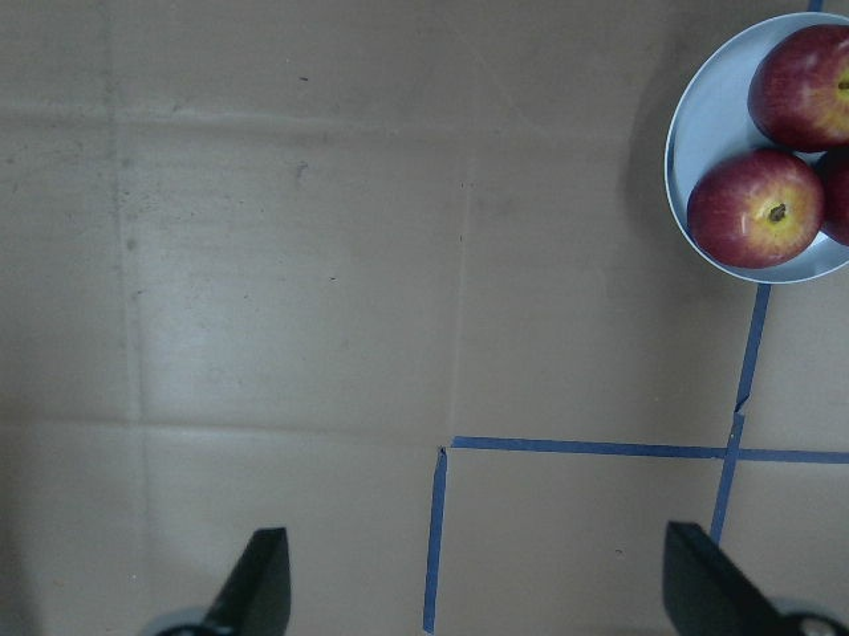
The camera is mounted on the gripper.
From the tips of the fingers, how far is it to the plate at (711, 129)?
~38.1 cm
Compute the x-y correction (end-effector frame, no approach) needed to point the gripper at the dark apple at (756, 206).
right by 19.2 cm, then up by 10.5 cm
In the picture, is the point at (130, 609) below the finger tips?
yes
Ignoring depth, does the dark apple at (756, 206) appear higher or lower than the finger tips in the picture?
higher
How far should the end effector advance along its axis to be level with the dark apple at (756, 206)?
~23.8 cm
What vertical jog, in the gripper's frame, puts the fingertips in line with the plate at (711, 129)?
up by 16.3 cm
